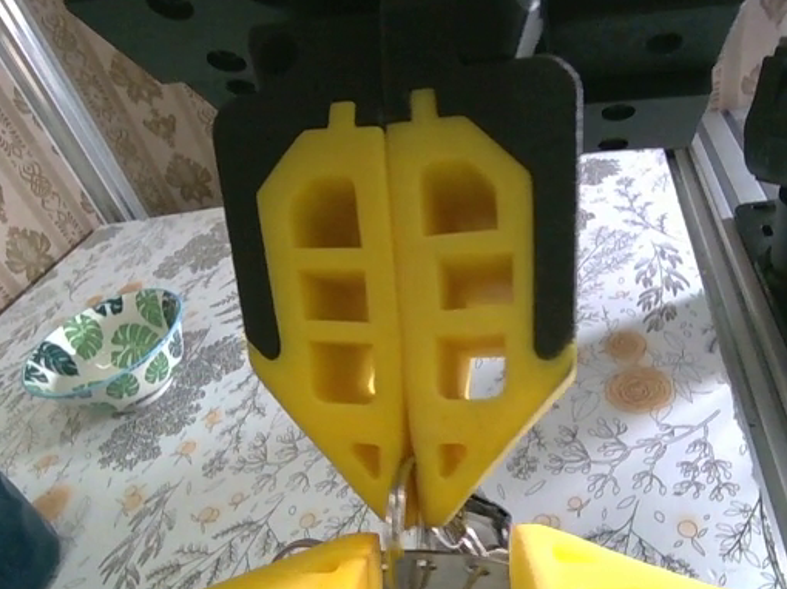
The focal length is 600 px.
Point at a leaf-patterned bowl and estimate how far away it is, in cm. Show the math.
Location: (111, 356)
Endpoints: (34, 350), (182, 350)
Size in pixels = 182 − 34 = 148 px
Real size ≈ 11.7 cm
Depth = focal length × real size / size in pixels = 600 × 11.7 / 148 = 47.4 cm
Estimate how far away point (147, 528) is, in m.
0.365
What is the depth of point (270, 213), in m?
0.088
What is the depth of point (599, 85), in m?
0.112
